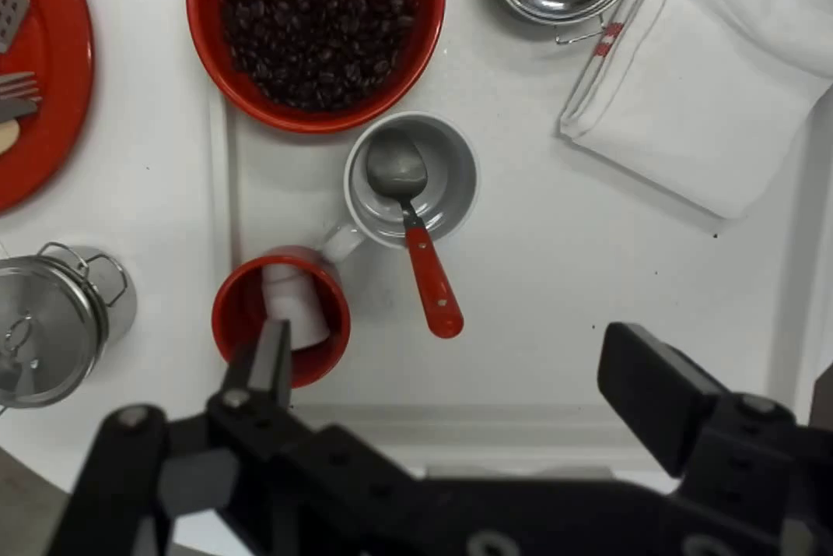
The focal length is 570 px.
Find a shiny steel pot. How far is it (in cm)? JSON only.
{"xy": [43, 305], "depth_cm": 36.8}
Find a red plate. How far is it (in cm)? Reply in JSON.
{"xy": [50, 52], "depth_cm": 42.3}
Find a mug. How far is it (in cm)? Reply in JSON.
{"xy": [444, 204], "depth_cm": 37.9}
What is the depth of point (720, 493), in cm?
8.4
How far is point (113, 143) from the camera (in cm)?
43.8
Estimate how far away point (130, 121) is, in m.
0.435
